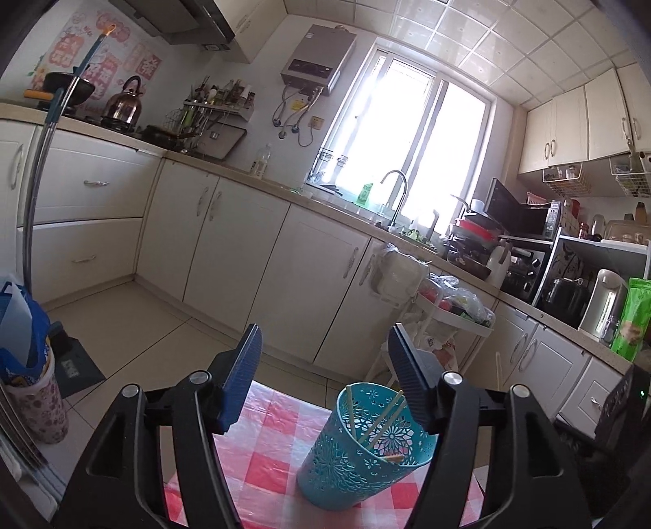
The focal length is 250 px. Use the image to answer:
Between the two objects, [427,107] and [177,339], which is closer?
[177,339]

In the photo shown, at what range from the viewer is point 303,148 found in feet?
4.970

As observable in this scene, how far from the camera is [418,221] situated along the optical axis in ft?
5.300

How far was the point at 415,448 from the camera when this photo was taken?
0.756ft

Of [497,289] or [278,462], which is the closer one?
[278,462]

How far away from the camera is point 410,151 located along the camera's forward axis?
1.583m

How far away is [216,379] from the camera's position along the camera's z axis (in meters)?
0.077

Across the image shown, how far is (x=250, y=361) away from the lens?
0.324ft

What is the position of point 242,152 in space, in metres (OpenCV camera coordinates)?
(-0.546, -0.750, 1.504)

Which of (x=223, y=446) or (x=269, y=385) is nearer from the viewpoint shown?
(x=223, y=446)

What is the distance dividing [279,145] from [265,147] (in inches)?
3.74

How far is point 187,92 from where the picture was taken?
1.300 m

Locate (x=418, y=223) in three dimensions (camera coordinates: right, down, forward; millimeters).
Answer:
(644, -278, 1605)

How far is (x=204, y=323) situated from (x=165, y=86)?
1.640 metres

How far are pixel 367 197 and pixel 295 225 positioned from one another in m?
0.707

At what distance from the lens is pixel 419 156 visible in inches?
62.37

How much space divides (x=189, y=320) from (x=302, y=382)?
66.6cm

